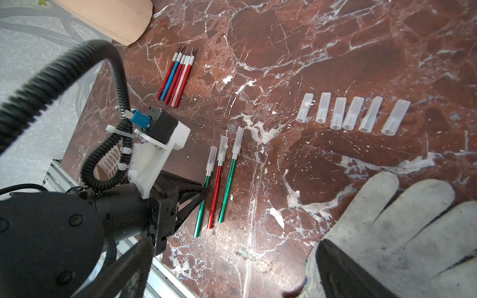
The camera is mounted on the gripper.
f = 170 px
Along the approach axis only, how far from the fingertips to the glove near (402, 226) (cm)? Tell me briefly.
Approximately 5.9 cm.
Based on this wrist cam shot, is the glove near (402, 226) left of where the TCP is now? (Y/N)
N
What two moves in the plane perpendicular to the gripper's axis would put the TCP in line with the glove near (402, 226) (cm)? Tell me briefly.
You'd move 17.3 cm right and 5.4 cm down.
